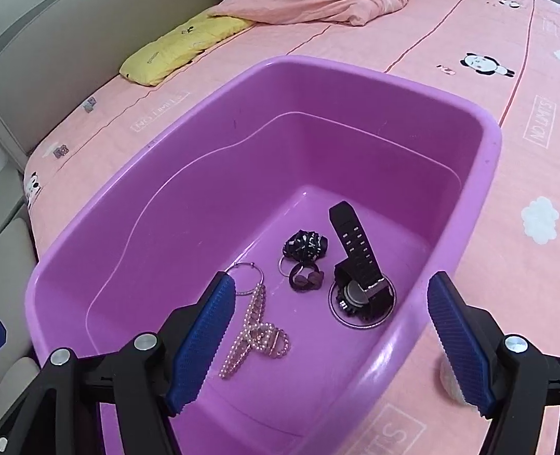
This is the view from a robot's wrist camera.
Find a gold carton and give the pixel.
not found
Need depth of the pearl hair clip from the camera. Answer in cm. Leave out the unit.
32.0
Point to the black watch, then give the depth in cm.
(360, 264), 26.8 cm
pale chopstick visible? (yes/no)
no
